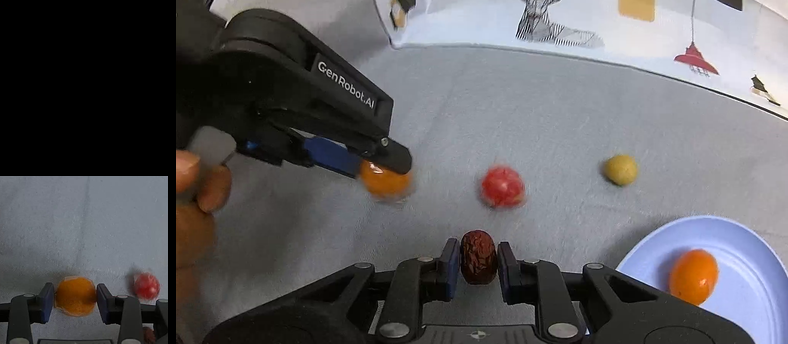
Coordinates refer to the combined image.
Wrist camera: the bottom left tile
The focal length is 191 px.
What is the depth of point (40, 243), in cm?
20.2
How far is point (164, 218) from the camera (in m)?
0.273
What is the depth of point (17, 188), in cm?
21.5
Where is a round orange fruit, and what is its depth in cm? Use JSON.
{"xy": [74, 296], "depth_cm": 14.2}
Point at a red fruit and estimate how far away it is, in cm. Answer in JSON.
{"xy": [146, 285], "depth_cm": 19.8}
